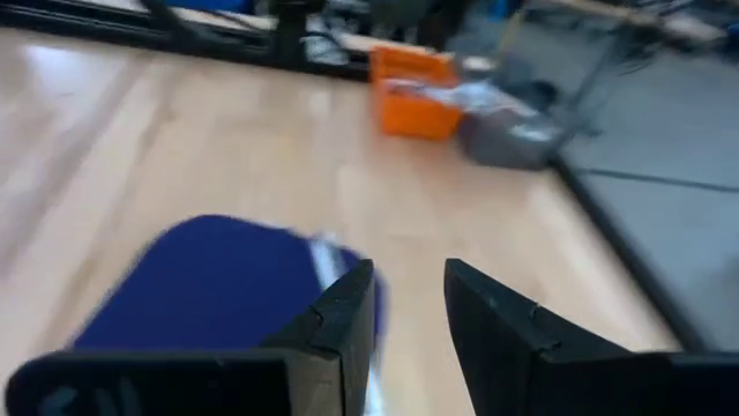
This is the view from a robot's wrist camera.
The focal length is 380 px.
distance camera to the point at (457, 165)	47 cm.
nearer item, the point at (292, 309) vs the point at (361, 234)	The point at (292, 309).
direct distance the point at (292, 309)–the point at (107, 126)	28 cm.
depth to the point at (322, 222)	35 cm.
